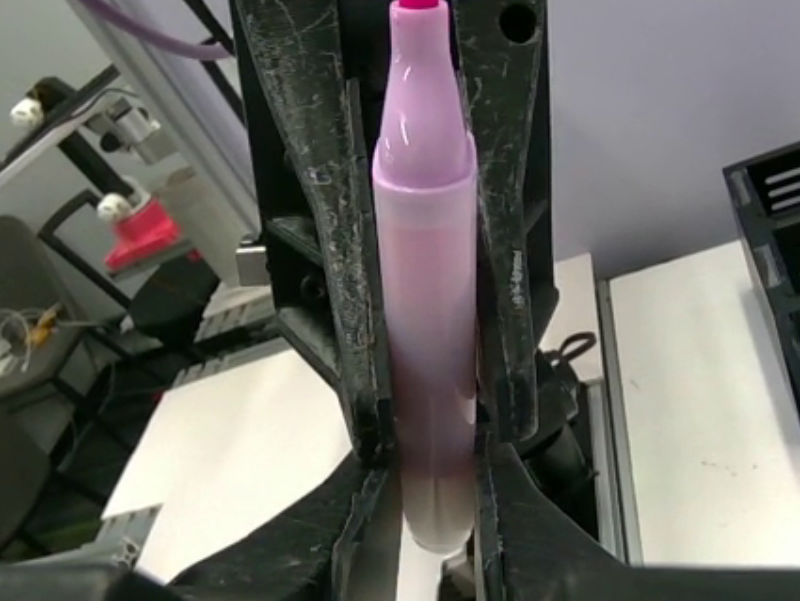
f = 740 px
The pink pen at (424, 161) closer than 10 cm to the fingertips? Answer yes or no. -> Yes.
